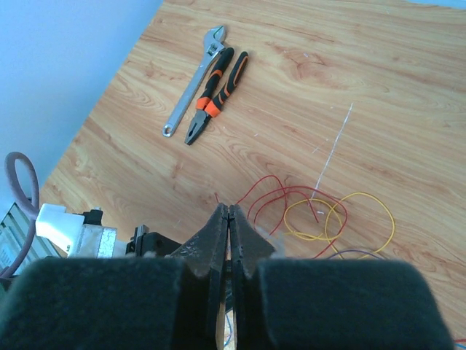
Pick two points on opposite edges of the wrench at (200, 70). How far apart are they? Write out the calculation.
True span ~ 23.7 cm
Endpoints: (173, 133), (221, 26)
Span in pixels = sqrt((221 - 173)**2 + (133 - 26)**2) = 117 px
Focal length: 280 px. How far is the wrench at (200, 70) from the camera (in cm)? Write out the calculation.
Depth = focal length * true span / span in pixels = 280 * 23.7 / 117 = 56.7 cm
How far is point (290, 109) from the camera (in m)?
0.464
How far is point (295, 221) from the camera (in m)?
0.408
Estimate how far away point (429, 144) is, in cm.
36.5
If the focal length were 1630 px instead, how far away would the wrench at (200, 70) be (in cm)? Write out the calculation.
Depth = focal length * true span / span in pixels = 1630 * 23.7 / 117 = 330.2 cm
